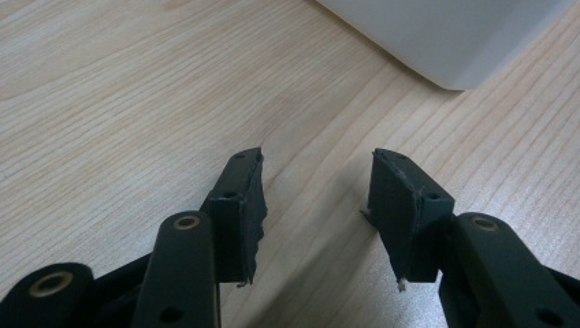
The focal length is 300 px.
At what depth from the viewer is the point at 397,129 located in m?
0.122

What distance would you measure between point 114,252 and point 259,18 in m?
0.122

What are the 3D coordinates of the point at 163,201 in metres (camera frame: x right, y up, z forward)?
(-0.047, -0.014, 0.110)

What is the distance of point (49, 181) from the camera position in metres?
0.113

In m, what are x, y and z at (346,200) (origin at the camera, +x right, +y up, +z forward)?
(0.021, -0.013, 0.110)

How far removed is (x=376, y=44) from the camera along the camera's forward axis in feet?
0.463

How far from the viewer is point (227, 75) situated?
0.438ft

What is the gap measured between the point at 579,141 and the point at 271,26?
0.143 m

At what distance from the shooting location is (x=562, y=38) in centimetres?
14.5

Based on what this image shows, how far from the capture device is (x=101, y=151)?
11.8cm

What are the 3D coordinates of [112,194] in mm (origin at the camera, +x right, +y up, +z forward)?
(-67, -11, 111)

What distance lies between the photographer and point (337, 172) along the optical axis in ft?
0.375

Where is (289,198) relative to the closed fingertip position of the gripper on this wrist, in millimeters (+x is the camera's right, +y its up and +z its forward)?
(-10, -5, -3)

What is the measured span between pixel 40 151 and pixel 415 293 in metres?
0.151

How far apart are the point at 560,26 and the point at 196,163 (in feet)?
0.616

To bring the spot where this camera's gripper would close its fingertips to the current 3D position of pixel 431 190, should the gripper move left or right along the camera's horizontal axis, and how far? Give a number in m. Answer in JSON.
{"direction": "right", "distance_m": 0.024}

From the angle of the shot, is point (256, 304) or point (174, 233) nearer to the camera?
point (174, 233)

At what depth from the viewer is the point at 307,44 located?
0.462 feet

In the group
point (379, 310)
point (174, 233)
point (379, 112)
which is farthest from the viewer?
point (379, 112)

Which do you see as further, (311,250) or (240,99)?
(240,99)

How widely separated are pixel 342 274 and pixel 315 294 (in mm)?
11

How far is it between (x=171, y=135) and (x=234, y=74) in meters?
0.039

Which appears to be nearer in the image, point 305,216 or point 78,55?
point 305,216

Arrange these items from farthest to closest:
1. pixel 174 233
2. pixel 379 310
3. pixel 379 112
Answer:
pixel 379 112
pixel 379 310
pixel 174 233

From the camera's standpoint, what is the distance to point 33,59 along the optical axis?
0.449 ft

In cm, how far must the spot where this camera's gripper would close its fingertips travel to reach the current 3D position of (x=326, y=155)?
1.3

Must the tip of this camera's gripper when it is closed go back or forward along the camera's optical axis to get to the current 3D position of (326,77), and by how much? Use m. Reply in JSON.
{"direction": "forward", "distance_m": 0.019}
